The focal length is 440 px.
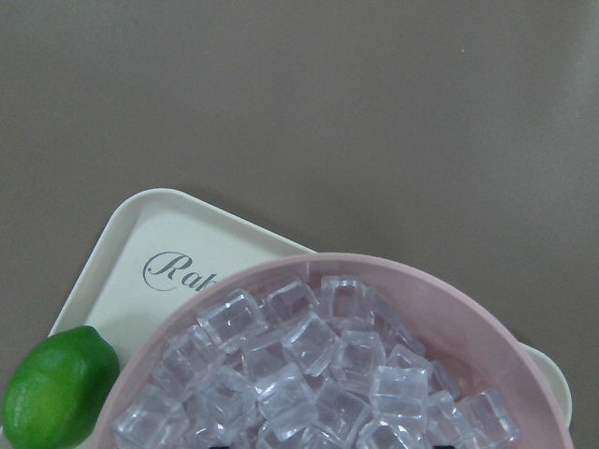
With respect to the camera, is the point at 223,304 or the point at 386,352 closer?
the point at 223,304

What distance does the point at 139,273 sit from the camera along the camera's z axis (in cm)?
28.0

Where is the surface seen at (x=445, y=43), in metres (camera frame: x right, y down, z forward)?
(0.104, -0.131, 0.309)

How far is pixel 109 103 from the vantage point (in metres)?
0.297

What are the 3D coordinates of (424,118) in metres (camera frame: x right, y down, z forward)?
(0.086, -0.075, 0.301)

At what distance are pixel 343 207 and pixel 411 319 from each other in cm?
9.7

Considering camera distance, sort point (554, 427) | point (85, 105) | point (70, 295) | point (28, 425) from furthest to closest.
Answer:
point (85, 105)
point (70, 295)
point (28, 425)
point (554, 427)

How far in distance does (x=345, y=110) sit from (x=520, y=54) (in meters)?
0.133

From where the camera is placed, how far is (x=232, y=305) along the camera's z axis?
0.200 m

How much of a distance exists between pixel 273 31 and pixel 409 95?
106 mm

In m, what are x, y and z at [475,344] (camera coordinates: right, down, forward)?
(0.083, 0.056, 0.205)

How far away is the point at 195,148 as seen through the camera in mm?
294

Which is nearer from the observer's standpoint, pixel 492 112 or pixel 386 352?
pixel 386 352

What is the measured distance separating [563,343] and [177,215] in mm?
266

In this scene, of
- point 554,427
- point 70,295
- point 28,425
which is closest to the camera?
point 554,427

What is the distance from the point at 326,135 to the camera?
0.298m

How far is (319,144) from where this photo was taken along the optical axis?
29.7cm

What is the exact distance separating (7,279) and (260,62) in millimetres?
221

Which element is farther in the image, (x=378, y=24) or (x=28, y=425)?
(x=378, y=24)

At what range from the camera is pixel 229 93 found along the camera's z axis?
300 millimetres

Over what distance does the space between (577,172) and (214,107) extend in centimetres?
25.4

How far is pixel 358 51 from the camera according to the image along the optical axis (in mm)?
307

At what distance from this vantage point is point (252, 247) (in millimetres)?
284
